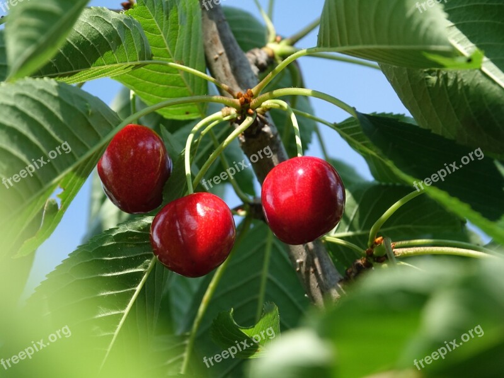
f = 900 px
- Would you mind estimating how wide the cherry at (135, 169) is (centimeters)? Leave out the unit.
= 2.1
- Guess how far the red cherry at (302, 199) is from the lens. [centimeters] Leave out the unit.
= 23.6
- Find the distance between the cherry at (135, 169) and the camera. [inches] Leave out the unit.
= 10.1
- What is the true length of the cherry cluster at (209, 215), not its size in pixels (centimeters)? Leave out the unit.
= 6.3
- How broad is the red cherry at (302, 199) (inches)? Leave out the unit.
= 0.9
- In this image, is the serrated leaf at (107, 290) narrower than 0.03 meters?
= No.
